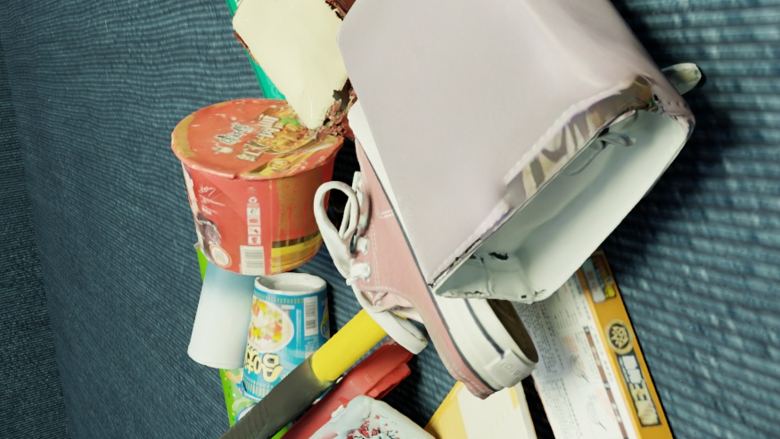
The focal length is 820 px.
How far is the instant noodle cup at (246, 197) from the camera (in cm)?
69.3
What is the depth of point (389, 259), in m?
0.47
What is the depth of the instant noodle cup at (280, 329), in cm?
79.8
